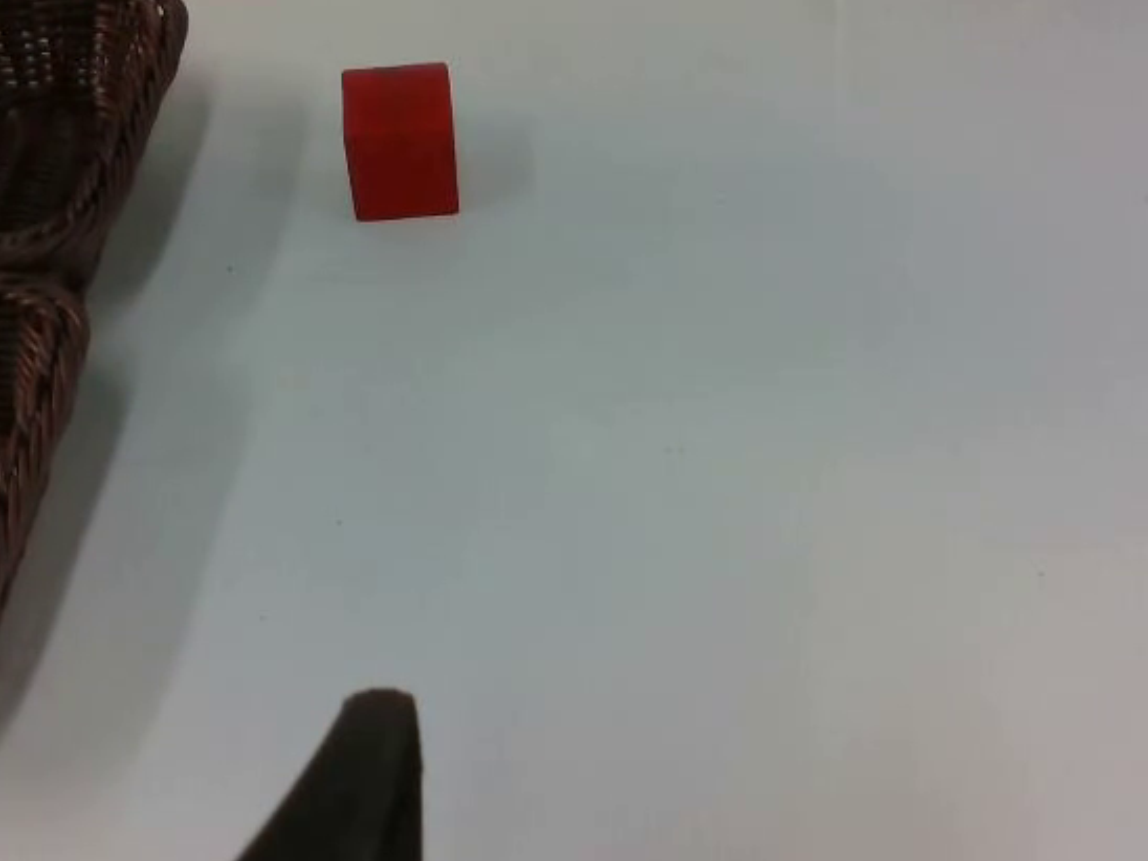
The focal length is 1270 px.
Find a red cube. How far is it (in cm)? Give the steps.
Position in the image: (396, 107)
Opposite edges: (394, 68), (405, 217)
Size in pixels = sqrt((405 - 394)^2 + (217 - 68)^2) = 149 px
Real size: about 6.6 cm
Depth = focal length * real size / size in pixels = 1270 * 6.6 / 149 = 56.3 cm
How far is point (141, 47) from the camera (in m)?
0.571
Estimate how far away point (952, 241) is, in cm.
56.2
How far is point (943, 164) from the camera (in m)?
0.597
